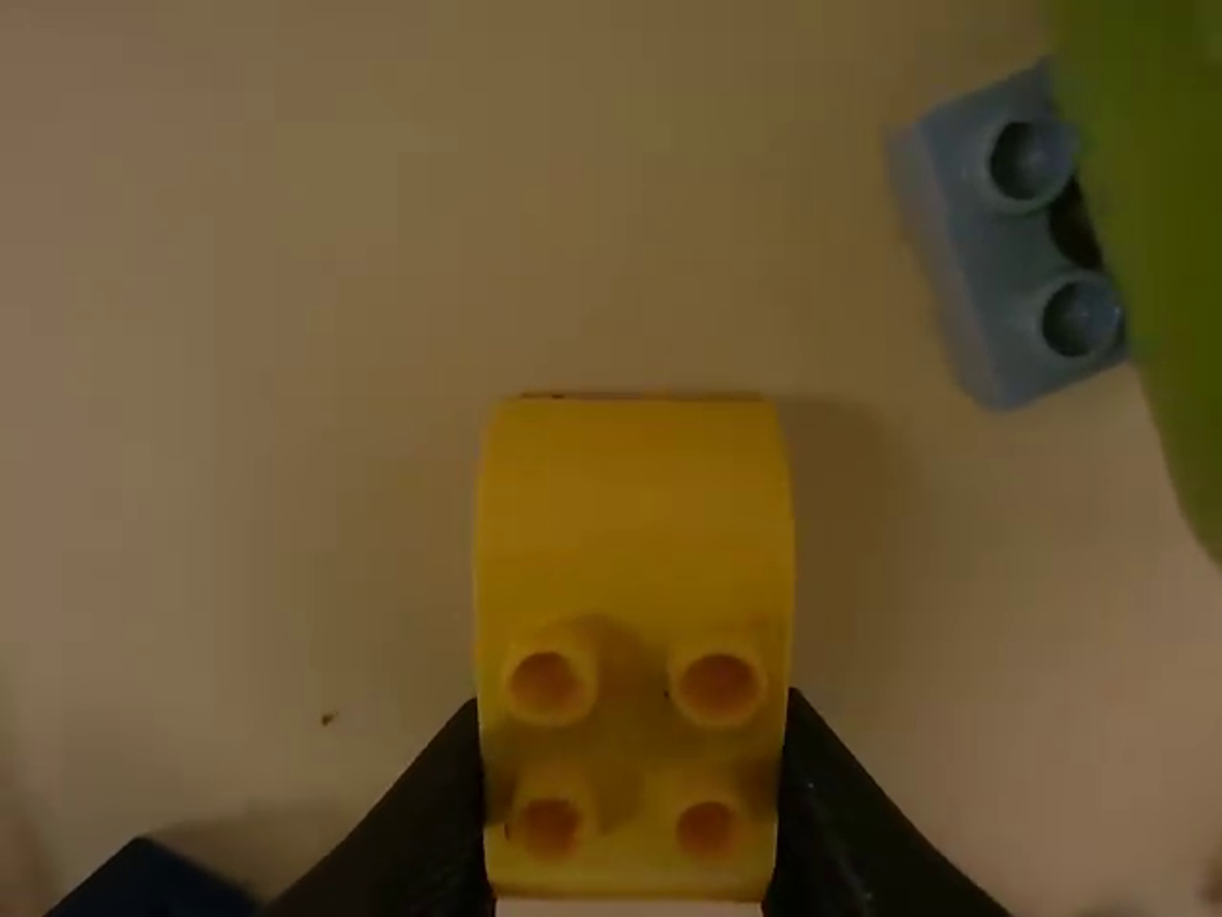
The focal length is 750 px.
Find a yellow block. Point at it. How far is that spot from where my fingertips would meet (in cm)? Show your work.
Where the fingertips would meet: at (631, 736), depth ≈ 9.5 cm
Yellow block: at (634, 501), depth ≈ 7.2 cm
Forward = object depth - fingertip depth = 7.2 - 9.5 = -2.3 cm
Right of the fingertips ≈ 0.0 cm
Down from the fingertips ≈ -3.1 cm
Straight-line distance = √(forward² + right² + down²) = √((-2.3)² + 0.0² + (-3.1)²) = 3.9 cm
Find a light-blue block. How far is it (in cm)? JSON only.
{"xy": [1014, 241], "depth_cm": 8.3}
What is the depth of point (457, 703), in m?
0.106
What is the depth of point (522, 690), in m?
0.072
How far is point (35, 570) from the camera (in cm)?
10.2
